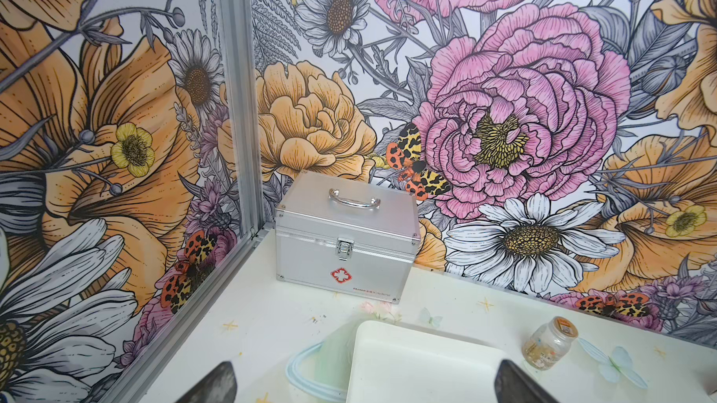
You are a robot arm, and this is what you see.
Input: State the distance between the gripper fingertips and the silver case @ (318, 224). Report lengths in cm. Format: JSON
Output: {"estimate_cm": 37.2}
